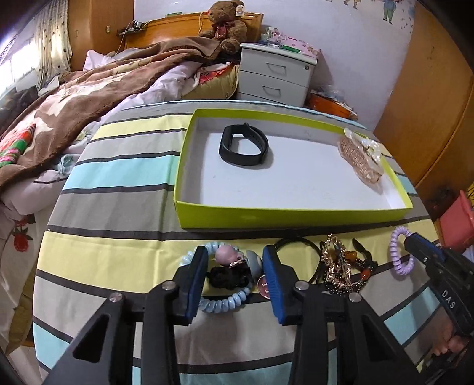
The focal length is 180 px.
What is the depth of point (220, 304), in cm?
11.0
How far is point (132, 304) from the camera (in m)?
0.065
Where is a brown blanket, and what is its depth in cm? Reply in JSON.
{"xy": [96, 98], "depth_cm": 39.7}
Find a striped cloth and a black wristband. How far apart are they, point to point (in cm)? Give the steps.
Striped cloth: pixel (114, 234), depth ≈ 13.3 cm
Black wristband: pixel (251, 133), depth ≈ 21.2 cm
Gap across the image ≈ 16.9 cm
Depth gap = 21.2 − 13.3 = 7.9 cm
Distance = √(gap across the image² + depth gap²) = √(16.9² + 7.9²) = 18.7 cm
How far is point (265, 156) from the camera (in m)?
0.192
